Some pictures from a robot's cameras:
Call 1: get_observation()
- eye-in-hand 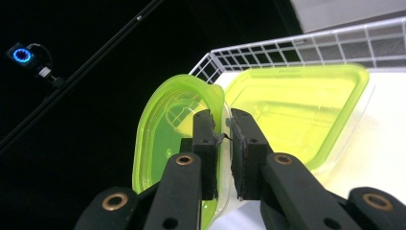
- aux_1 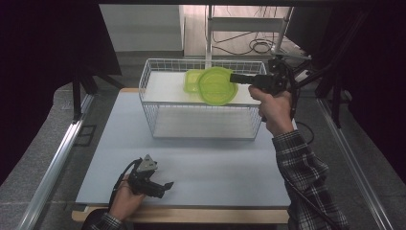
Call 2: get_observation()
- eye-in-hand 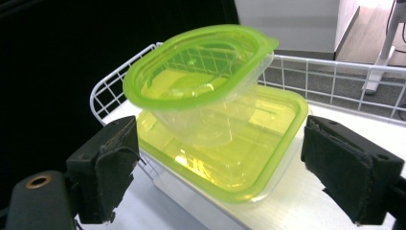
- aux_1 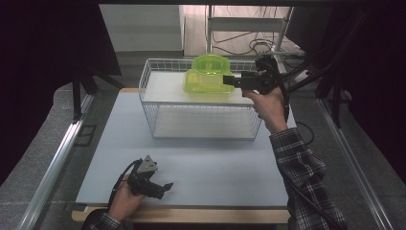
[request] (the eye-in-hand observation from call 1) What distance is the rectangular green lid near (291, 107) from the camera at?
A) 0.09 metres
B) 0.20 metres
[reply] B)
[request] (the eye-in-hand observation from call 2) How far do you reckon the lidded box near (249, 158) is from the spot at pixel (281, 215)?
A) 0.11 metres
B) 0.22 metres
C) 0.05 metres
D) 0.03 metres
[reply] C)
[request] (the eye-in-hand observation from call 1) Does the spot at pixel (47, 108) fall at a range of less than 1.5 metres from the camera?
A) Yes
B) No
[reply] A)
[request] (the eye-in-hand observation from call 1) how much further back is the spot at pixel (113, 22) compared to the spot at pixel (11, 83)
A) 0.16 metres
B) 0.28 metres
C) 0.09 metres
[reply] A)
